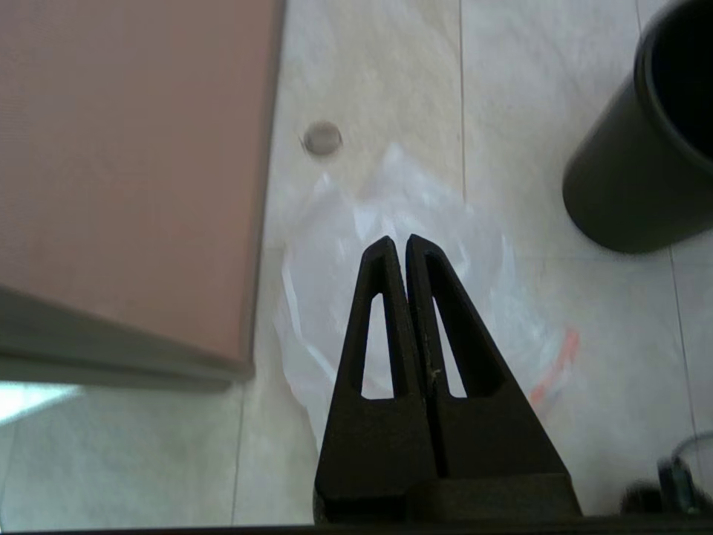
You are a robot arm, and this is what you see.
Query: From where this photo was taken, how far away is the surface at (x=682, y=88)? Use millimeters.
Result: 637 millimeters.
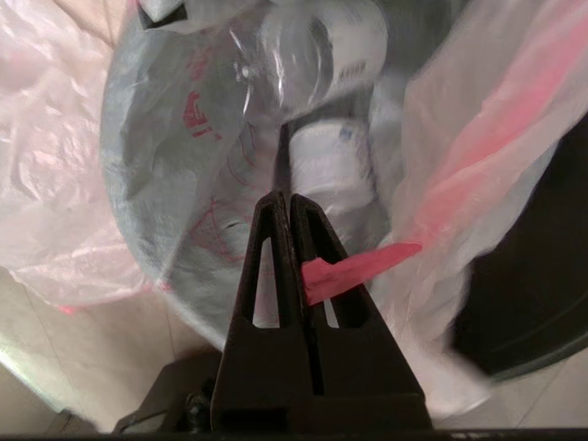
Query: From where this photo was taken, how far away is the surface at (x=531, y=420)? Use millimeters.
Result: 674 millimeters.
